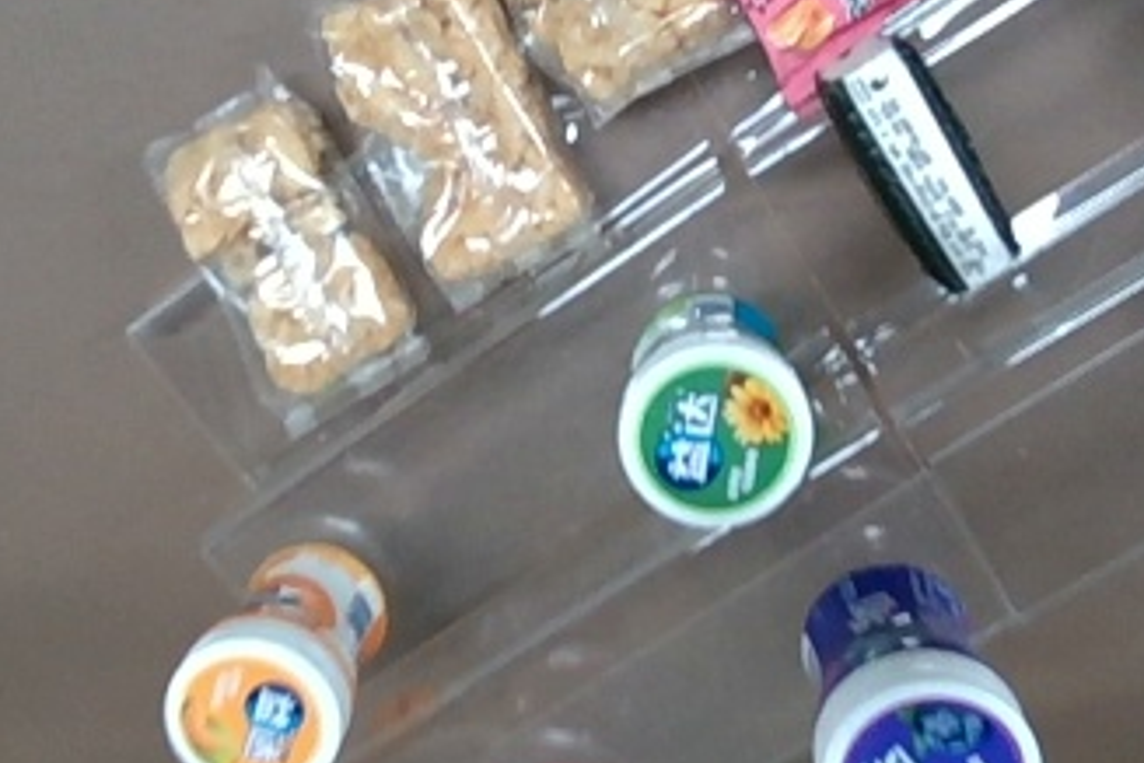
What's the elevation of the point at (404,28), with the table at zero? 4.6 centimeters
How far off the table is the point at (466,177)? 4.7 centimeters
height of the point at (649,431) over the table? 16.8 centimeters
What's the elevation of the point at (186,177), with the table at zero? 4.4 centimeters
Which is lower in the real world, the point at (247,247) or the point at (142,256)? the point at (142,256)
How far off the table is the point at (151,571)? 0.0 centimeters
